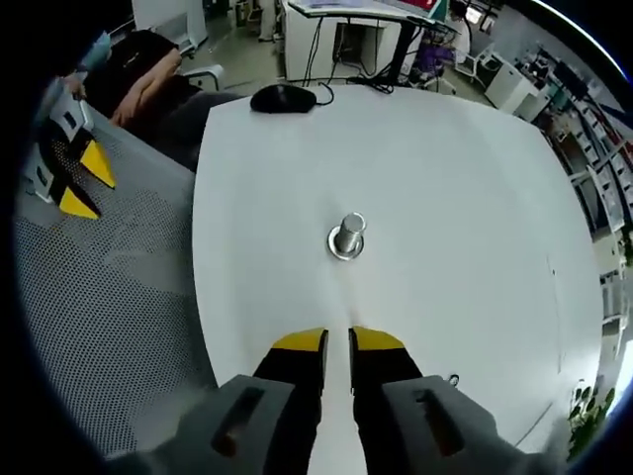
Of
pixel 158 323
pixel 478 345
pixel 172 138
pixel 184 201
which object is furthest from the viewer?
pixel 172 138

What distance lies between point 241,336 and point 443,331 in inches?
8.71

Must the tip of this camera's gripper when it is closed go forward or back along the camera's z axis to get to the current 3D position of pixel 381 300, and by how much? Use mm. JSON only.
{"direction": "forward", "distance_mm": 79}

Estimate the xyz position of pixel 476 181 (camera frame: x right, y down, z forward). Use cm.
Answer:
(24.6, -9.5, 28.0)

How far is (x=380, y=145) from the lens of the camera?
282 millimetres

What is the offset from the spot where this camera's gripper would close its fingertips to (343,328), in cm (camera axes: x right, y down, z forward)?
(0.3, 3.4, 6.7)

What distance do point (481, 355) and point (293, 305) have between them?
250mm

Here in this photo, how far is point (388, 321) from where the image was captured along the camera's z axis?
7.86 inches

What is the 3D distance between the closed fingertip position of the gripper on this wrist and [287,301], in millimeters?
90

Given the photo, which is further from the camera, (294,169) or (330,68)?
(330,68)

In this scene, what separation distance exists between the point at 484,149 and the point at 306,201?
381 millimetres

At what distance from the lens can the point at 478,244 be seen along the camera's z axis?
0.786 feet

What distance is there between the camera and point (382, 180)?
10.19 inches

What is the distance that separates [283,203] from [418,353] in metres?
0.230

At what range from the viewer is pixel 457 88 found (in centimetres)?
197.2

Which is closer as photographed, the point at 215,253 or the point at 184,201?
the point at 215,253

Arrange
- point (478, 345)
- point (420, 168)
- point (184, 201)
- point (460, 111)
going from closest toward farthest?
1. point (478, 345)
2. point (184, 201)
3. point (420, 168)
4. point (460, 111)

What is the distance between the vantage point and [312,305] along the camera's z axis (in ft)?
0.658

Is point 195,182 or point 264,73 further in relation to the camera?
point 264,73

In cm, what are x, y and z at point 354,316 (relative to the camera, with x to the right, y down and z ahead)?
(2.5, 7.9, 20.0)

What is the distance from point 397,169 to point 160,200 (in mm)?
317

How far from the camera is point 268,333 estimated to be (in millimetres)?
187

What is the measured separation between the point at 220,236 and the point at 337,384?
0.676 feet

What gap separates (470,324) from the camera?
202 mm

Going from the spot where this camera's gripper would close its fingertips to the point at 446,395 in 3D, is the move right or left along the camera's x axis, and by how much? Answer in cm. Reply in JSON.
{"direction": "right", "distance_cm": 2.2}

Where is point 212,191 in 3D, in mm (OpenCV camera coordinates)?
(-153, -60, 237)

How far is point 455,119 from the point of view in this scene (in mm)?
341
